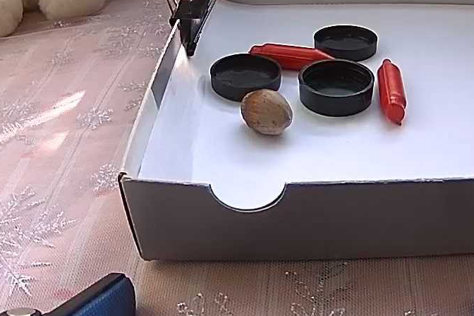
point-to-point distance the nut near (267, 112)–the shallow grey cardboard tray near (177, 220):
7.2 cm
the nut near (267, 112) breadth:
2.1 cm
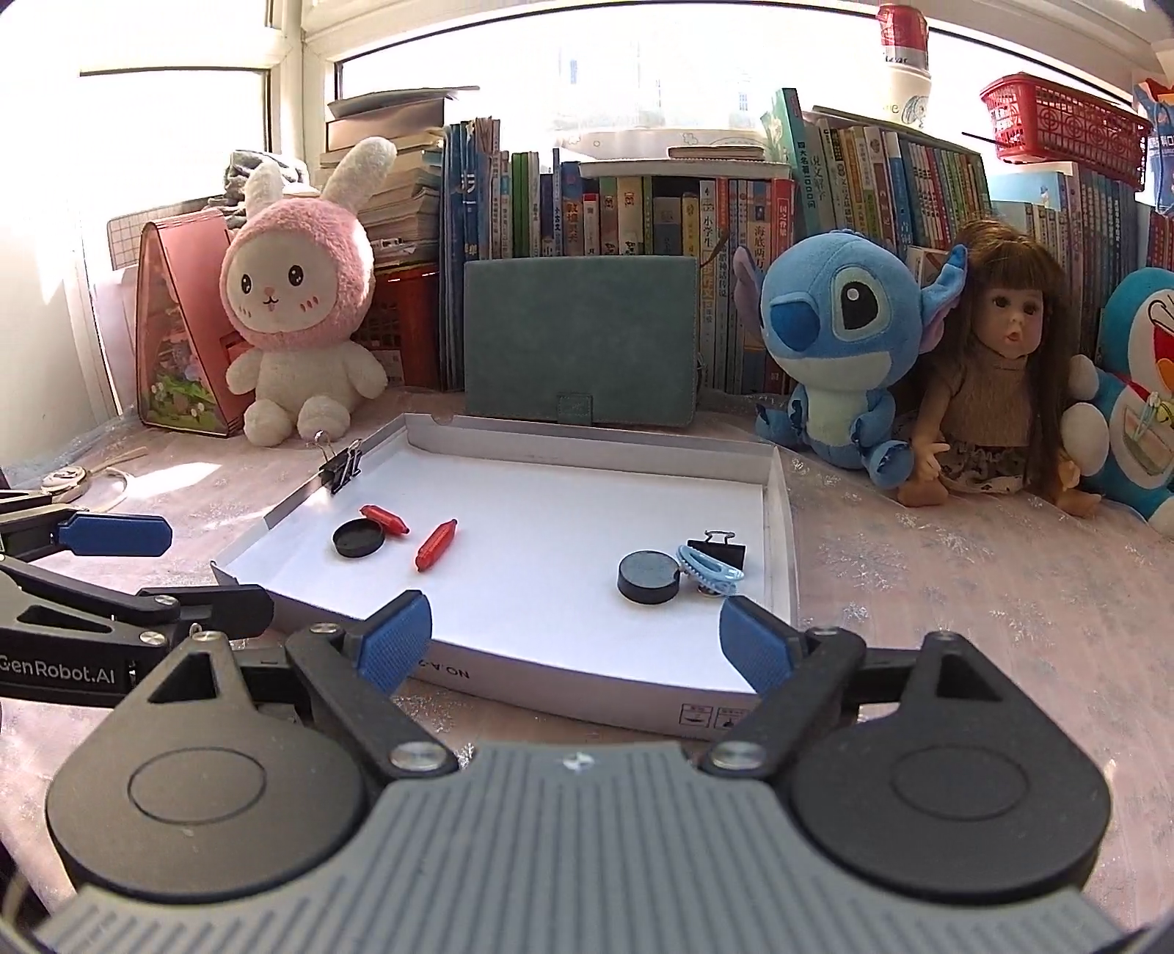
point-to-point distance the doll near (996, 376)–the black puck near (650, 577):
33.6 cm
